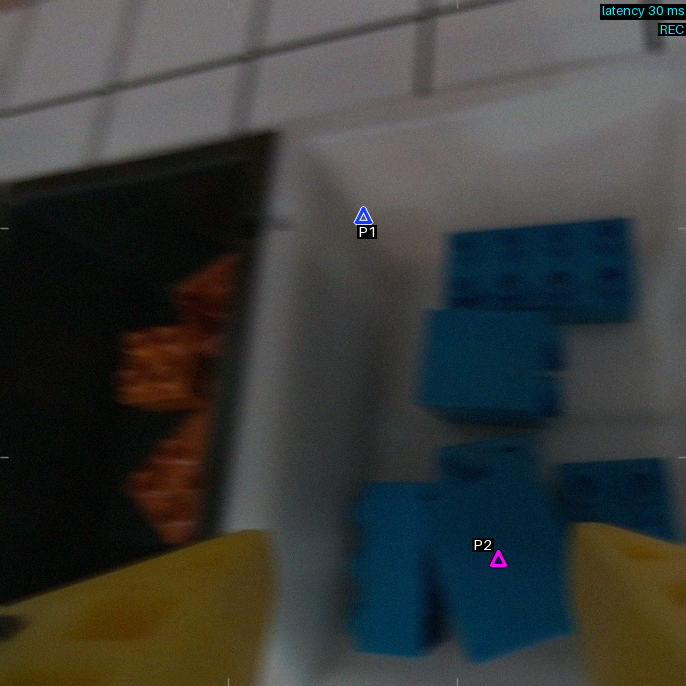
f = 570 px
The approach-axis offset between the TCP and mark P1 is 12.9 cm.
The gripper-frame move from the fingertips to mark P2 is 2.0 cm right, 3.2 cm down and 3.0 cm forward.
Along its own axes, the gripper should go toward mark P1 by 1.7 cm left and 2.6 cm up.
